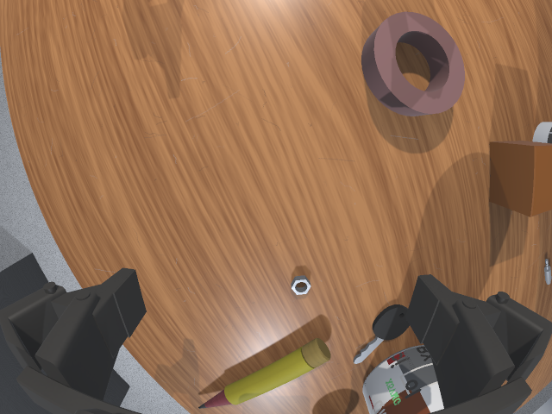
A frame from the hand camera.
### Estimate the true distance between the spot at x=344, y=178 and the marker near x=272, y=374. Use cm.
About 13.1 centimetres

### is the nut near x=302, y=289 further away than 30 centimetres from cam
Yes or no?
No

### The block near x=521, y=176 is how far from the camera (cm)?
About 10.2 centimetres

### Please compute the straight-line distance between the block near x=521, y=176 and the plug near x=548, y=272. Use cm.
About 14.8 centimetres

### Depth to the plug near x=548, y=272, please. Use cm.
About 14.6 centimetres

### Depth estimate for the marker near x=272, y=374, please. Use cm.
About 14.8 centimetres

